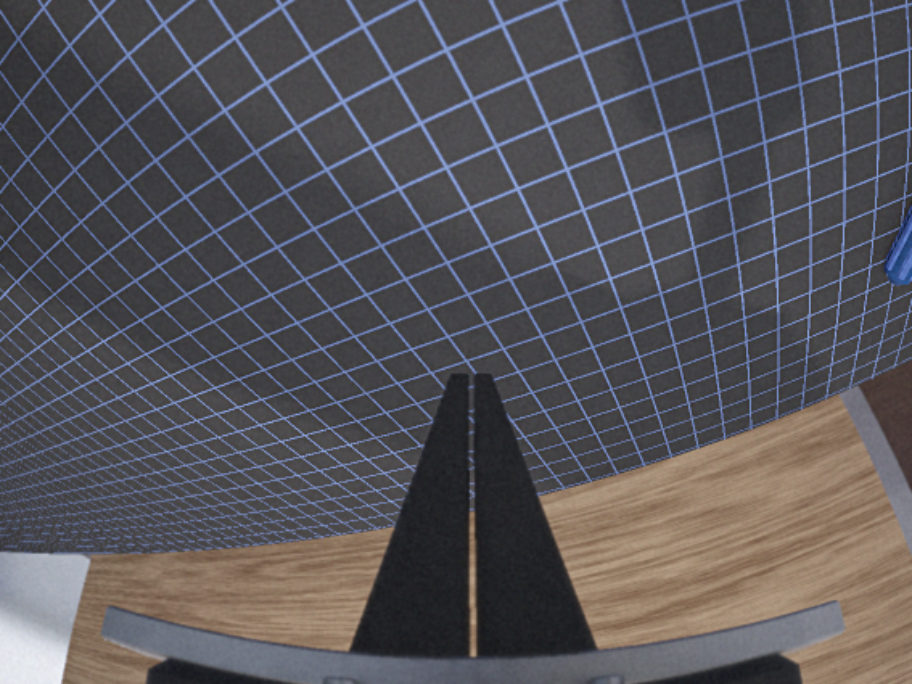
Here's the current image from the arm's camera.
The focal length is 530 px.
> how far sideways is the spot at 623,388 from the tool tip
A. 6 cm right
B. 6 cm left
A. 6 cm right
> remaining TCP advance to the spot at 613,100?
A. 20 cm
B. 10 cm
C. 5 cm
D. 38 cm
C. 5 cm
> The spot at 587,335 is to the right of the end effector, true?
A. No
B. Yes
B. Yes
> Distance of the spot at 587,335 from the lens?
A. 17 cm
B. 35 cm
A. 17 cm
> Sideways distance, fingertips to the spot at 613,100?
A. 3 cm right
B. 3 cm left
A. 3 cm right
> Along the viewing direction, how far away is the spot at 623,388?
A. 28 cm
B. 19 cm
B. 19 cm
